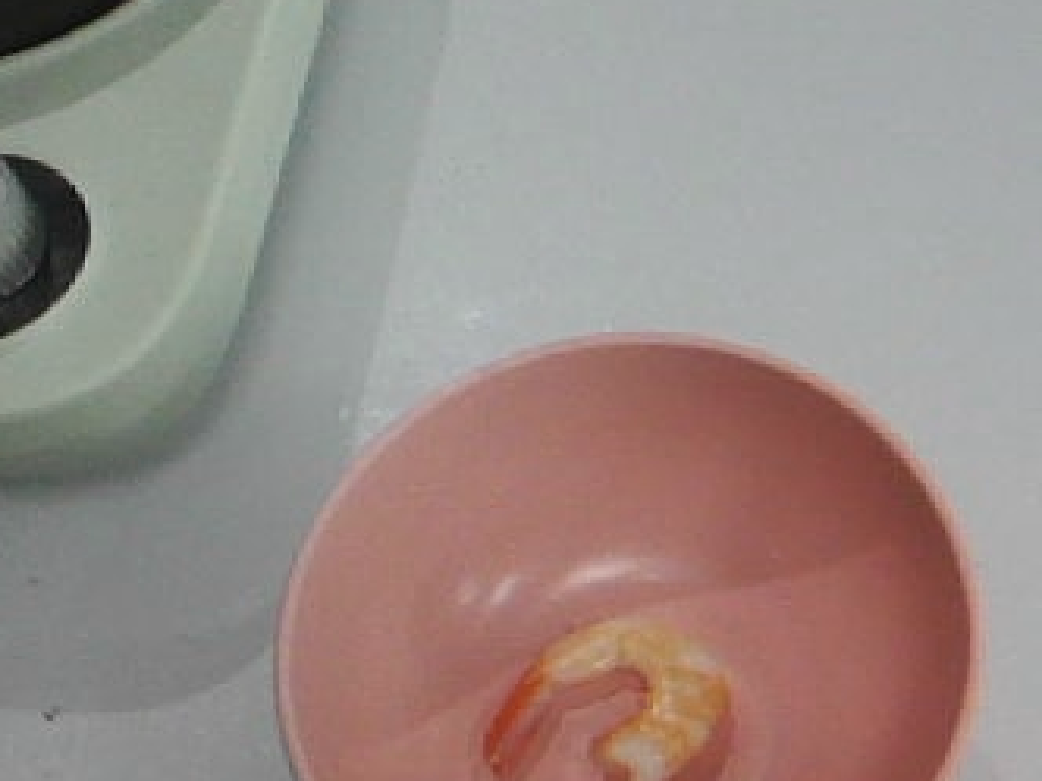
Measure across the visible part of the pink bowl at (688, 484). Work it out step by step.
Physical size ~ 13.3 cm
Edges: (280, 658), (974, 658)
Apparent size = 974 - 280 = 694 px
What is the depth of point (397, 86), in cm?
43.5
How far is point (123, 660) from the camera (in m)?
0.36
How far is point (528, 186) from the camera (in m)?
0.42
